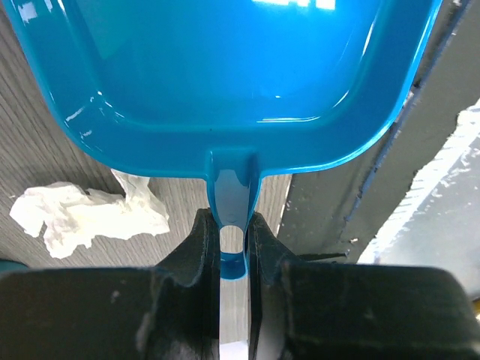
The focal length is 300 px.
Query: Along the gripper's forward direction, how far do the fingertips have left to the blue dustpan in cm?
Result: 2.1
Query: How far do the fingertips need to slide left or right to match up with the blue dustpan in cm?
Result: 0.1 left
